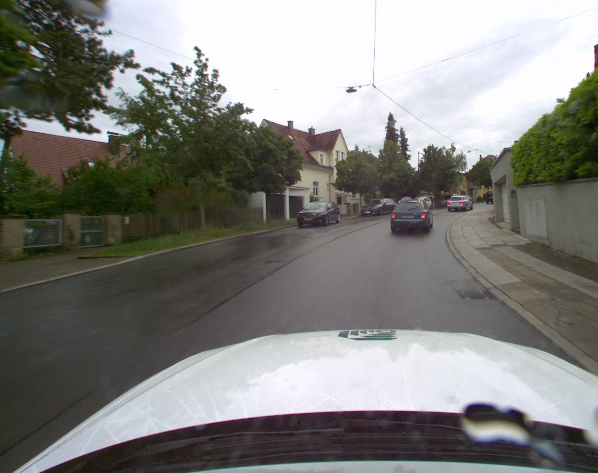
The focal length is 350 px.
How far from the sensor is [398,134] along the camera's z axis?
48.7 meters

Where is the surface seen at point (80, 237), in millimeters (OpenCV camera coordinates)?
(-8061, -74, 15272)

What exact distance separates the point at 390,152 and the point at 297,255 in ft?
103

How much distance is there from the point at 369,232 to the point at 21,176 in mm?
20748

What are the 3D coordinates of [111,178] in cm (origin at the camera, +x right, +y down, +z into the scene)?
(-774, -254, 1658)

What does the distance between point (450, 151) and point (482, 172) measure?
26.6 ft

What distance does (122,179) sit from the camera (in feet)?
55.0

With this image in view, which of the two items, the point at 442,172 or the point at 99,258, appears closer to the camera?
the point at 99,258

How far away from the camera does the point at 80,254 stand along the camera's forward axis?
46.5 ft

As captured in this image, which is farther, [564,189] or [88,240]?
[88,240]

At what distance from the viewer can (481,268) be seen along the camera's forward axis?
6.98 m

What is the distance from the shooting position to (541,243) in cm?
884

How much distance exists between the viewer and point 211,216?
74.0 feet

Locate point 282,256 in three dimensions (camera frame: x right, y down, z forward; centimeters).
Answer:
(-38, 51, 1013)

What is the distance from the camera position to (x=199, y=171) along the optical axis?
16.2 meters

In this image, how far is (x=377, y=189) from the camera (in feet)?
123

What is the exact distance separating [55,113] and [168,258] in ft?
28.8

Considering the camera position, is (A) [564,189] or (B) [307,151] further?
(B) [307,151]

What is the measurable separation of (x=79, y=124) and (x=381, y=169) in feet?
93.5

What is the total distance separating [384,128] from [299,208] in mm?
25101

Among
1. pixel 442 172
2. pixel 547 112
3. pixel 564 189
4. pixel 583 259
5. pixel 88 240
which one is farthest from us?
pixel 442 172

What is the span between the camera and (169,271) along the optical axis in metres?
9.22

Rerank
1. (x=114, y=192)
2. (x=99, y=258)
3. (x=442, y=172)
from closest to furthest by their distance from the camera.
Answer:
(x=99, y=258) → (x=114, y=192) → (x=442, y=172)
